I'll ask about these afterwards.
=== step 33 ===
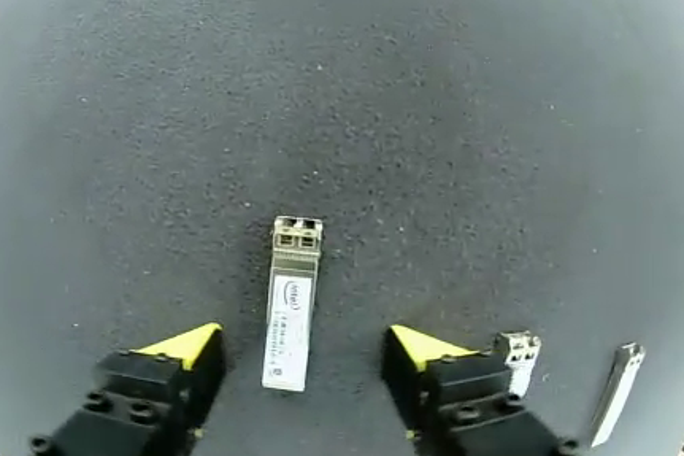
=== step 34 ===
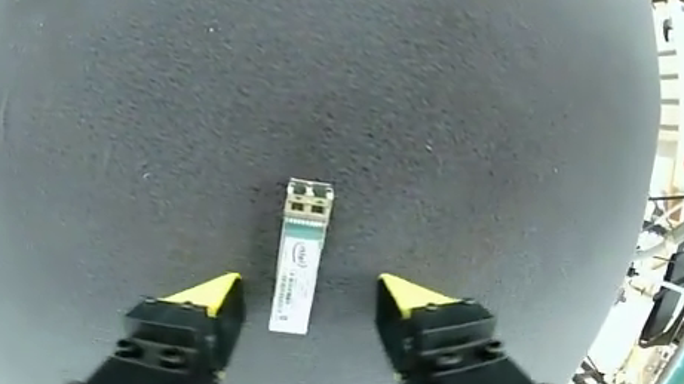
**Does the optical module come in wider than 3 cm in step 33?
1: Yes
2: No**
2

